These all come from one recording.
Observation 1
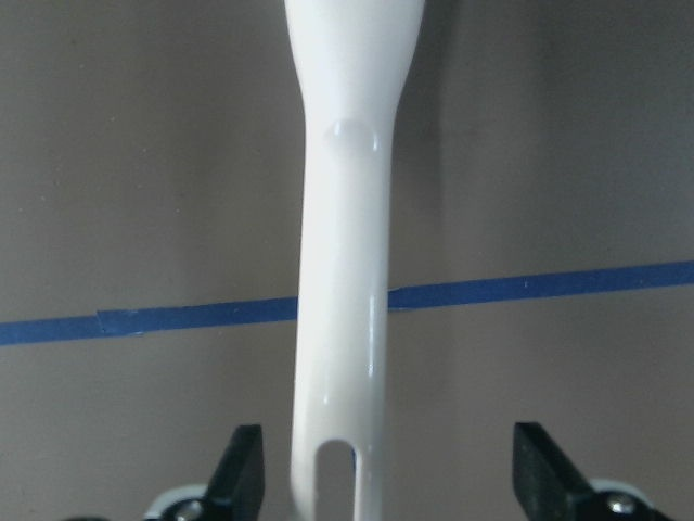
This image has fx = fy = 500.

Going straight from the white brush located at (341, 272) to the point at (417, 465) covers 5 inches.
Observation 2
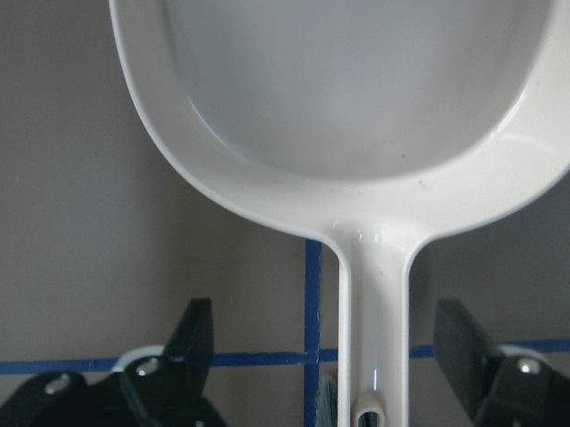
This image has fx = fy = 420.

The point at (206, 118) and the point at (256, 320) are 5 inches apart.
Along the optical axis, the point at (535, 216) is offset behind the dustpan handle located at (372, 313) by 2 inches.
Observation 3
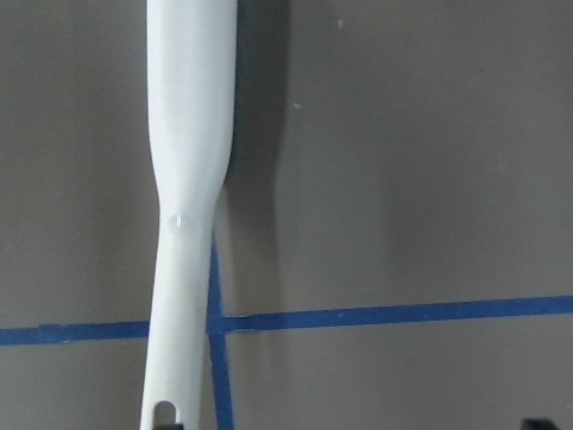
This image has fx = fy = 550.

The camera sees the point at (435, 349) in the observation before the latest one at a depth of 6 inches.
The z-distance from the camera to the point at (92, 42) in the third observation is 12 inches.
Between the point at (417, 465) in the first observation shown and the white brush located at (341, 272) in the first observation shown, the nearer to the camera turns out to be the white brush located at (341, 272) in the first observation shown.
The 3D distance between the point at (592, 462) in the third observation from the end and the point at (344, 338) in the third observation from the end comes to 6 inches.
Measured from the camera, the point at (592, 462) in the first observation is 9 inches away.
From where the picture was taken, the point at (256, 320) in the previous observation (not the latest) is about 10 inches away.
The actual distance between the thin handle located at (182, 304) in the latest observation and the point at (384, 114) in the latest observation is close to 6 inches.
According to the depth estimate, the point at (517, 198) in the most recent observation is 11 inches from the camera.
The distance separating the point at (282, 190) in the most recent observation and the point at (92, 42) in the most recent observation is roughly 5 inches.
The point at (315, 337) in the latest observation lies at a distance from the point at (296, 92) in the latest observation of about 5 inches.
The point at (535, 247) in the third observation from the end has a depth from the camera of 8 inches.
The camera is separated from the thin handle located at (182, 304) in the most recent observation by 10 inches.
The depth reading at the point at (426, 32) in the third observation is 11 inches.
